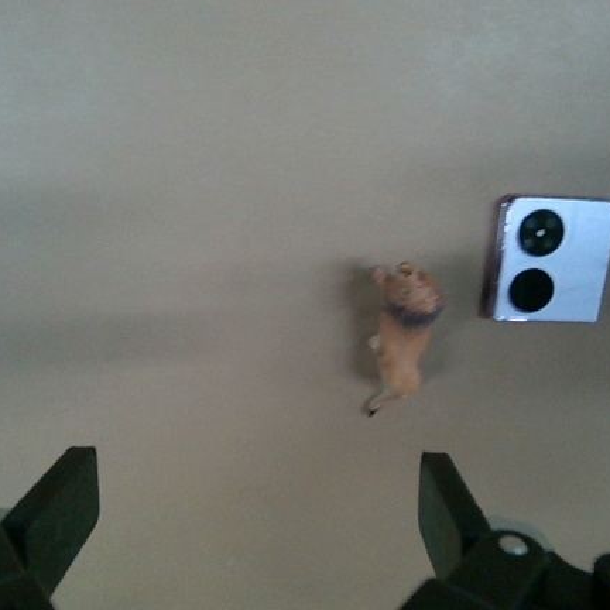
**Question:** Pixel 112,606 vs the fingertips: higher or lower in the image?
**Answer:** lower

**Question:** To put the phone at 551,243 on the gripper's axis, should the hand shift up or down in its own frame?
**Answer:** up

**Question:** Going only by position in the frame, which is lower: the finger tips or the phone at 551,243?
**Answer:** the finger tips

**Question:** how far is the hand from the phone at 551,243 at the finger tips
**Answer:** roughly 27.8 centimeters

